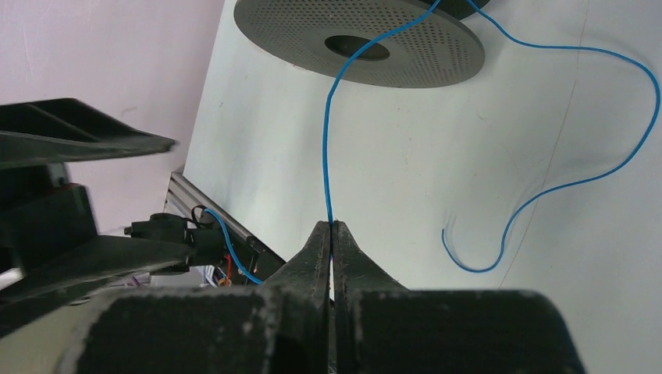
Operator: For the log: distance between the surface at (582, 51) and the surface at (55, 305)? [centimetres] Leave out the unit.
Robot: 38.9
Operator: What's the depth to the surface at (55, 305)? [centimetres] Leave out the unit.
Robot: 18.6
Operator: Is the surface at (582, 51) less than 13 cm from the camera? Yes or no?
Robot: no
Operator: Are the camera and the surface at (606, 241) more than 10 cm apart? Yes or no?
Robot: yes
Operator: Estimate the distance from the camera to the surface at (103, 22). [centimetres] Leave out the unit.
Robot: 62.0
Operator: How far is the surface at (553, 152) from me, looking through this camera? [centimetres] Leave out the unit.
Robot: 25.9
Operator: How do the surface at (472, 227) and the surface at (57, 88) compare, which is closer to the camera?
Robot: surface at (472, 227)
